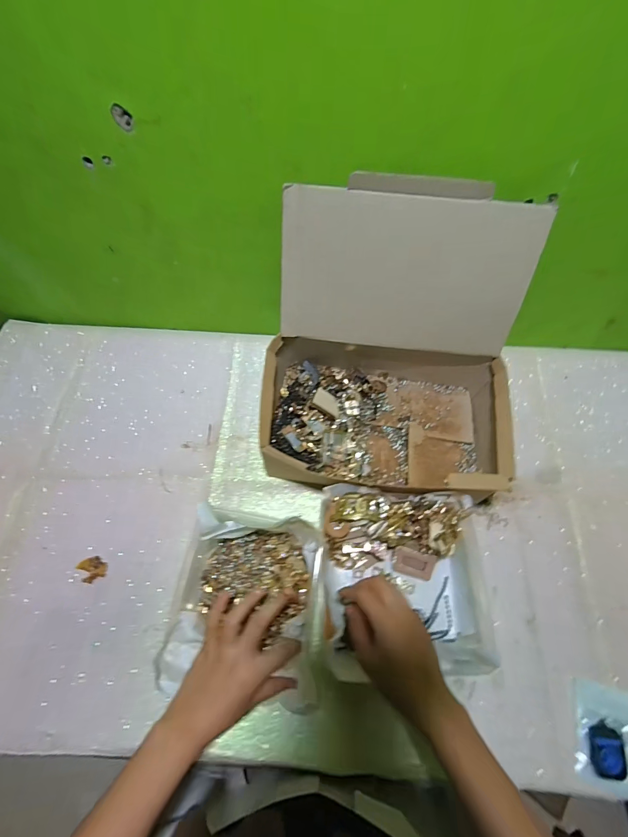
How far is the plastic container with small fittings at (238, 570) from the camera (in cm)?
44.3
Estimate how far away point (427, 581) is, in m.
0.43
